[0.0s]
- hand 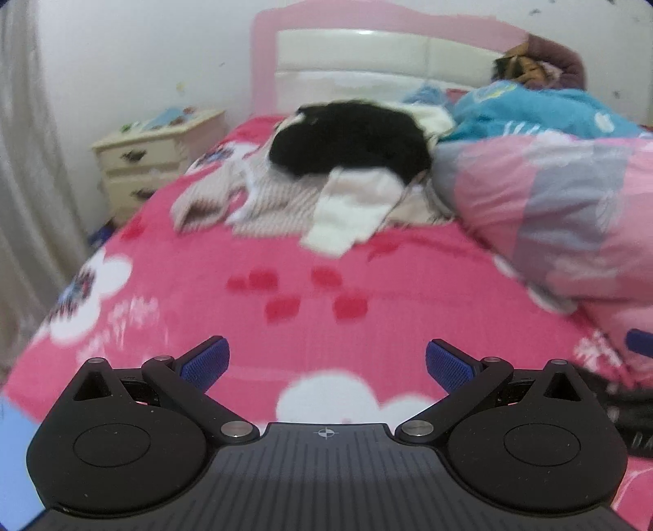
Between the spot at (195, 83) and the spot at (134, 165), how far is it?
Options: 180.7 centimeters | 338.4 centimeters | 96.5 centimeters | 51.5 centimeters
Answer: 51.5 centimeters
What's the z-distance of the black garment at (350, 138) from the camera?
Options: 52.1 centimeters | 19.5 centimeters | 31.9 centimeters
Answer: 52.1 centimeters
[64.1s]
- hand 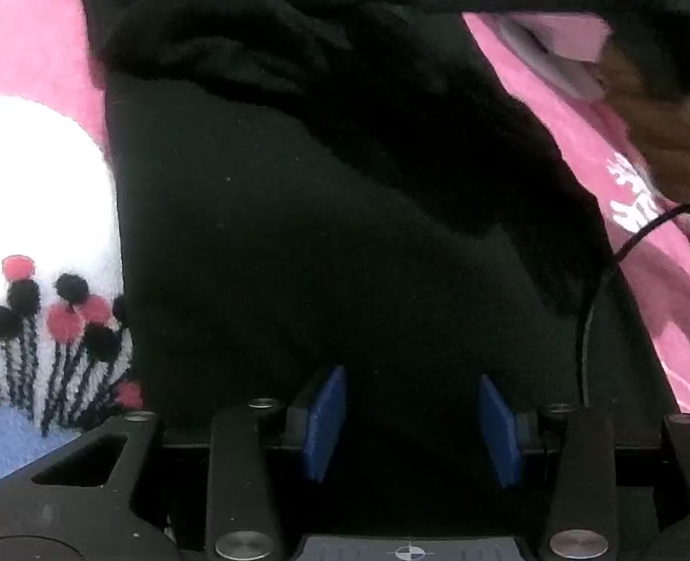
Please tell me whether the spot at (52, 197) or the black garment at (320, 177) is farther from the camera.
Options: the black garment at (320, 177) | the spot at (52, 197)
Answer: the black garment at (320, 177)
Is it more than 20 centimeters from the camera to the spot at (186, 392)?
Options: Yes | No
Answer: No
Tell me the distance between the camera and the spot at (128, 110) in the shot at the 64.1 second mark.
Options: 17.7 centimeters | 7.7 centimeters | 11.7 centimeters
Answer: 17.7 centimeters
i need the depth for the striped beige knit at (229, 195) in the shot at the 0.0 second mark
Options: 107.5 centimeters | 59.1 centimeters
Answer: 59.1 centimeters
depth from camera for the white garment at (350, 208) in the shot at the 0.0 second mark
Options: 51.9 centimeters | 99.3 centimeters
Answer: 51.9 centimeters
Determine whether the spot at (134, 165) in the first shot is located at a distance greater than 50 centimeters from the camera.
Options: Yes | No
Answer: Yes
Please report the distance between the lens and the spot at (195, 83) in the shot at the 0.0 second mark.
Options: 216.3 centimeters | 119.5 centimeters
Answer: 119.5 centimeters
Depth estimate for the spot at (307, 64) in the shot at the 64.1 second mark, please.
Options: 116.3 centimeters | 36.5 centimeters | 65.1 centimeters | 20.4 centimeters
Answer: 20.4 centimeters
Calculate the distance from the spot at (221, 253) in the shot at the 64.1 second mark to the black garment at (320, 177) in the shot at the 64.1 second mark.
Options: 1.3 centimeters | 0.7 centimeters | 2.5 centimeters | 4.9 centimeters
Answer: 4.9 centimeters
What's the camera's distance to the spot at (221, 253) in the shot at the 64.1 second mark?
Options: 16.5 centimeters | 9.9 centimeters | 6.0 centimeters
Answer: 16.5 centimeters
